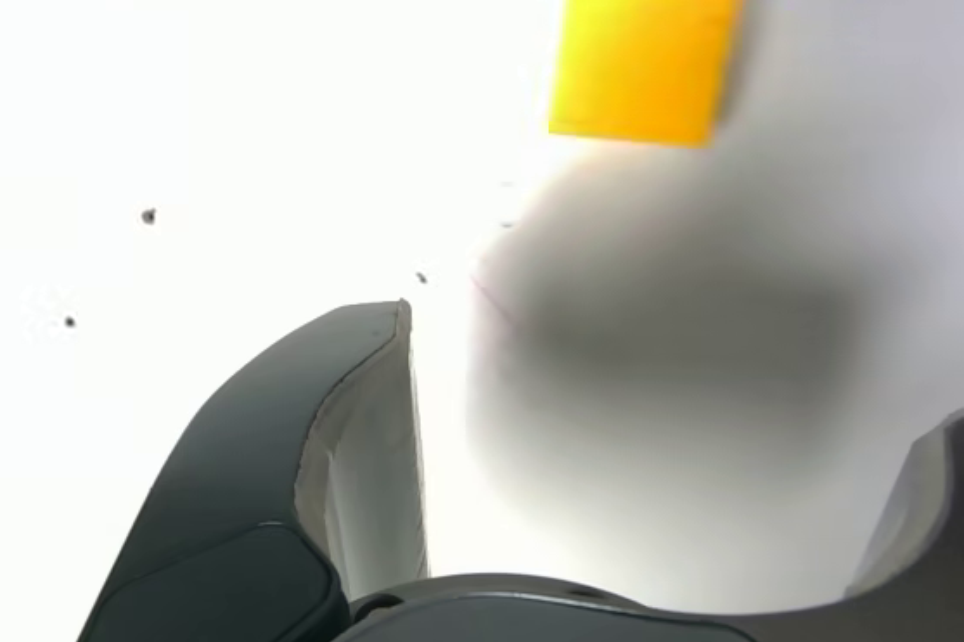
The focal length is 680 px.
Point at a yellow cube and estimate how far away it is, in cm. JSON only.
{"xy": [648, 47], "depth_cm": 16.5}
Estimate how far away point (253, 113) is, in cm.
22.3
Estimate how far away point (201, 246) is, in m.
0.243
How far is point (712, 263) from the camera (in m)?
0.210
